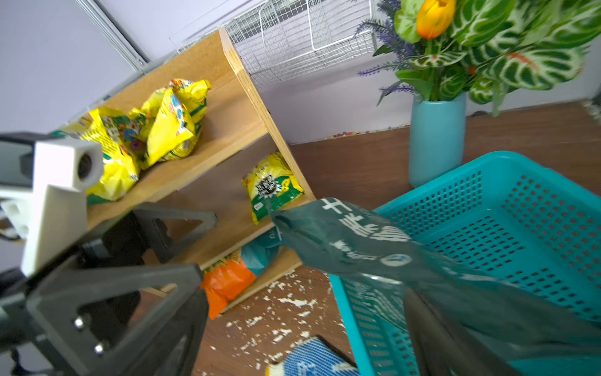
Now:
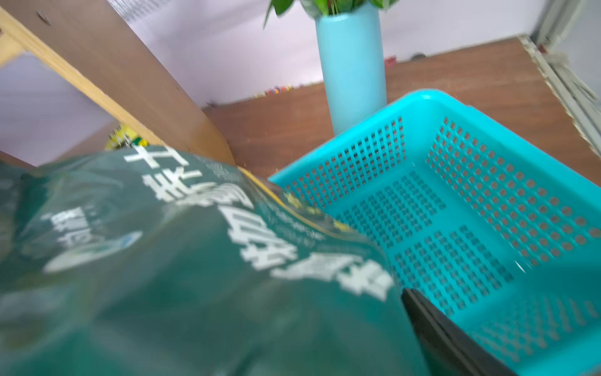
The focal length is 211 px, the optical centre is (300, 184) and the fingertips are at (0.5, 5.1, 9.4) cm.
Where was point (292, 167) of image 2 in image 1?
[387, 205]
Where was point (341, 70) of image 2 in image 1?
[429, 136]
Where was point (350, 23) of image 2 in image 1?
[445, 106]
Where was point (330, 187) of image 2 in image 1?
[414, 223]
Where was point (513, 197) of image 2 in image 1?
[593, 245]
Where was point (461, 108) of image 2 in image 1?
[539, 169]
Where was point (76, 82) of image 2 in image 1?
[281, 149]
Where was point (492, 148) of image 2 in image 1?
[571, 203]
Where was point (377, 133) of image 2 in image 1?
[459, 182]
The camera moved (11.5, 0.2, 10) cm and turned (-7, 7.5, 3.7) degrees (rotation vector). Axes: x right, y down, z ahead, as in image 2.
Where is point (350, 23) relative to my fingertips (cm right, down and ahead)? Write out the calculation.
Same point in image 1: (445, 106)
Lens distortion: small
Without the rotation = (445, 106) rotated by (7, -7.5, -3.7) degrees = (408, 74)
Disparity in x = 408 - 350 = 58 px
Pixels from centre = 408 - 300 = 108 px
Depth = (focal length * move right - pixels from centre * move ahead) / disparity = (211 * 11.5 - 108 * 10) / 58 = (2426.5 - 1080) / 58 = 1346.5 / 58 = 23.2 cm
Right of the camera ≈ 5.5 cm
Down from the camera ≈ -16.5 cm
From the fingertips = (right, down, depth) - fingertips = (5.5, -16.5, 23.2) - (0.5, 5.1, 9.4) = (5.0, -21.6, 13.8) cm
Between the fingers? no
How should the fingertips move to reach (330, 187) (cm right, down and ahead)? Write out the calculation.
Same point in image 1: (414, 223)
Lens distortion: small
Without the rotation = (414, 223) rotated by (7, -7.5, -3.7) degrees = (381, 189)
Disparity in x = 381 - 330 = 51 px
Pixels from centre = 381 - 300 = 81 px
Depth = (focal length * move right - pixels from centre * move ahead) / disparity = (211 * 11.5 - 81 * 10) / 51 = (2426.5 - 810) / 51 = 1616.5 / 51 = 31.7 cm
Right of the camera = (x - centre x) * depth / focal length = (330 - 300) * 31.7 / 211 = 4.5 cm
Down from the camera = (y - centre y) * depth / focal length = (187 - 184) * 31.7 / 211 = 0.5 cm
From the fingertips = (right, down, depth) - fingertips = (4.5, 0.5, 31.7) - (0.5, 5.1, 9.4) = (4.0, -4.6, 22.3) cm
Between the fingers? no
